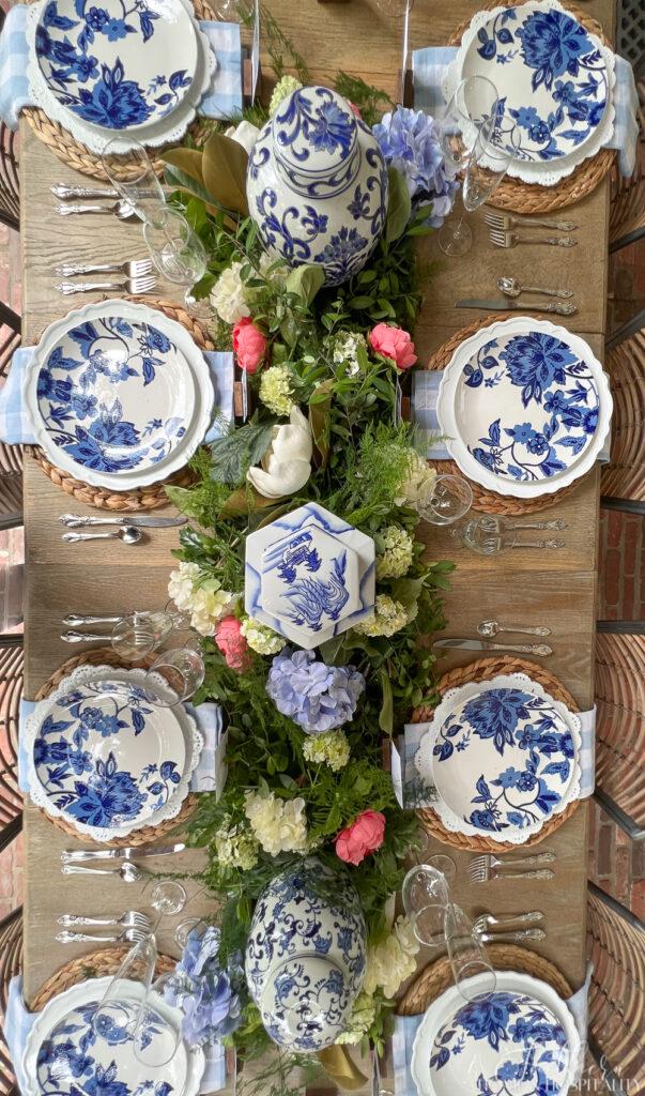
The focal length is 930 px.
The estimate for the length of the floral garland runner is 1.43 m.
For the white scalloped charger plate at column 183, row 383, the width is 0.31 m.
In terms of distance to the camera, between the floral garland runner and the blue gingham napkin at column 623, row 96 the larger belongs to the blue gingham napkin.
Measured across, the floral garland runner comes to 0.40 m.
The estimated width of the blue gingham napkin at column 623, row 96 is 0.38 m.
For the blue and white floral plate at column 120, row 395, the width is 0.30 m.
